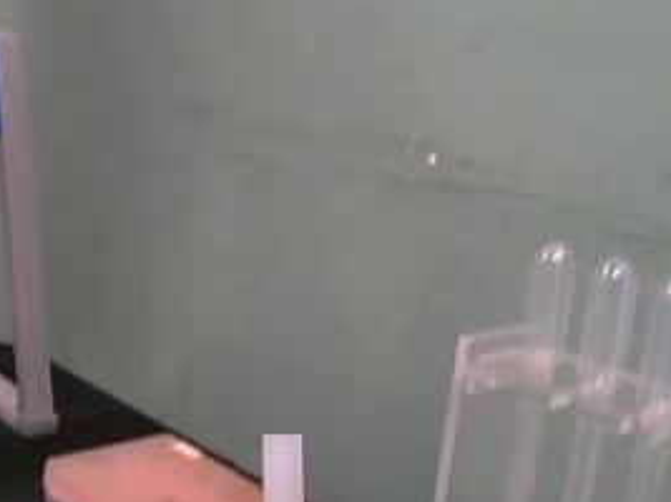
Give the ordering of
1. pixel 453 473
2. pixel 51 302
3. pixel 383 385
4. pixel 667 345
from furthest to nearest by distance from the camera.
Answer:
pixel 51 302, pixel 383 385, pixel 453 473, pixel 667 345

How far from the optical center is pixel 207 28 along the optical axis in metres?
1.115

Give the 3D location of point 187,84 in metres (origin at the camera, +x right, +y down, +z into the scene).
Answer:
(-0.173, -0.192, 1.148)

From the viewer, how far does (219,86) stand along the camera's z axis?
1.105 m

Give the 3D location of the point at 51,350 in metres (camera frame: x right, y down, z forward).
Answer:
(-0.424, 0.148, 1.437)

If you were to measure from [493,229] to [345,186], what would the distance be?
0.589 feet

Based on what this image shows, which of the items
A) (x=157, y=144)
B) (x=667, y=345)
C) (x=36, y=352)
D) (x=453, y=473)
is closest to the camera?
(x=667, y=345)

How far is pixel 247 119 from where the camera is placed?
3.516ft

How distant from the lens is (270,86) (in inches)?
41.12

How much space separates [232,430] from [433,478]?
30.0 centimetres

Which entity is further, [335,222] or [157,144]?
[157,144]

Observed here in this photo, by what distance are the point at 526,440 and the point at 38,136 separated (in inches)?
47.57

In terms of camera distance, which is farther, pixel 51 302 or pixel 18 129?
pixel 51 302

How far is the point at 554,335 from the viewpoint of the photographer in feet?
1.061

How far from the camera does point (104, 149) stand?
1289mm

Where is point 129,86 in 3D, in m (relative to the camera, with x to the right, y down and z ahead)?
(-0.260, -0.206, 1.239)

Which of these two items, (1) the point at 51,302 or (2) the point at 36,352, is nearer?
(2) the point at 36,352

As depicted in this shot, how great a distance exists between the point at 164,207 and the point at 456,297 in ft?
1.499

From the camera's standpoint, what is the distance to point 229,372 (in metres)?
1.121

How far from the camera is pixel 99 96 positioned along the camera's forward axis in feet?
4.237

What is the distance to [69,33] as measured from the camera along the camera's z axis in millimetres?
1335

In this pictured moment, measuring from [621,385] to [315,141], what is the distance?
2.341ft

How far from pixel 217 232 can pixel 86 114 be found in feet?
1.050
